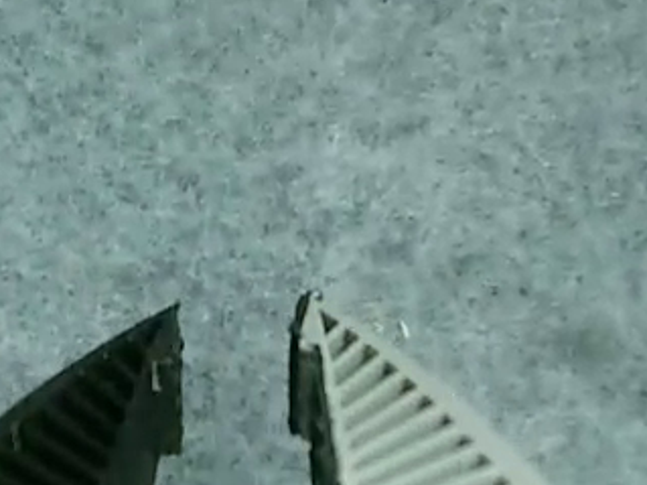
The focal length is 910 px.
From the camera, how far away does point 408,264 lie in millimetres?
150

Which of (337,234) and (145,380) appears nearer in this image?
(145,380)

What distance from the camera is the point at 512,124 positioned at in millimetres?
152

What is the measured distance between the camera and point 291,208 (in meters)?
0.15

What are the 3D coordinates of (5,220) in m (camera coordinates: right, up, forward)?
(-0.050, 0.003, 0.139)

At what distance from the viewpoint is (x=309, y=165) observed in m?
0.15

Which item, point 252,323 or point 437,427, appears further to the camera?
point 252,323

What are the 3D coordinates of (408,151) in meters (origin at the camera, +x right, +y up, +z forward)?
(0.014, 0.015, 0.149)

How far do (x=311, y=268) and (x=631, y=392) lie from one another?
5.7 centimetres

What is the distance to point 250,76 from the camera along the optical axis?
0.14 meters

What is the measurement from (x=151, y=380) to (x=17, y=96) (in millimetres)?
53

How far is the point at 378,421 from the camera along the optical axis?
0.10 meters

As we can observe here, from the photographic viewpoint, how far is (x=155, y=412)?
0.386 feet

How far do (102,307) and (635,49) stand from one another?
0.316 ft

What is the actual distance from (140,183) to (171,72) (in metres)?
0.02

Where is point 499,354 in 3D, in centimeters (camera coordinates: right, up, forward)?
(2.8, -1.8, 15.3)

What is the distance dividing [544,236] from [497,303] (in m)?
0.01

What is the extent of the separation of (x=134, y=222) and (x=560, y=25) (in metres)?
0.08

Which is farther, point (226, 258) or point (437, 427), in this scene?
point (226, 258)

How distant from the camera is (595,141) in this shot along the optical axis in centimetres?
15.5

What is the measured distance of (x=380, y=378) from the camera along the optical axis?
11.2 centimetres
